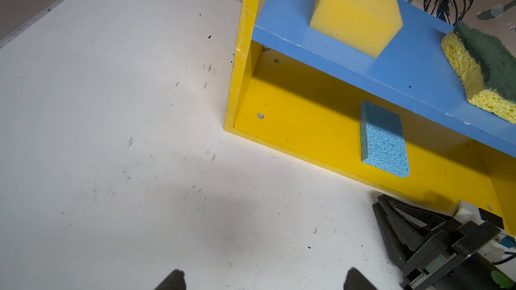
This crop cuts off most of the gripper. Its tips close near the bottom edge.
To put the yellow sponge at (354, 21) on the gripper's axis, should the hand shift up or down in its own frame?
up
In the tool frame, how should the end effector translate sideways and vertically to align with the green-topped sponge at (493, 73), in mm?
219 mm to the right, 77 mm up
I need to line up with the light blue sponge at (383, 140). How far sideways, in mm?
196 mm to the right
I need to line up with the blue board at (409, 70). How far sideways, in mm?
145 mm to the right
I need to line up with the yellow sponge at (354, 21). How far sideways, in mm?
77 mm to the right
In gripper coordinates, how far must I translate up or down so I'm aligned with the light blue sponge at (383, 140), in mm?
22 mm down
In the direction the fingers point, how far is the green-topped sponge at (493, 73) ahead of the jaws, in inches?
5.5 in
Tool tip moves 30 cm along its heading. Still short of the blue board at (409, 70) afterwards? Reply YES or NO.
NO
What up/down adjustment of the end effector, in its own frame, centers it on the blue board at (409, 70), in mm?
79 mm up
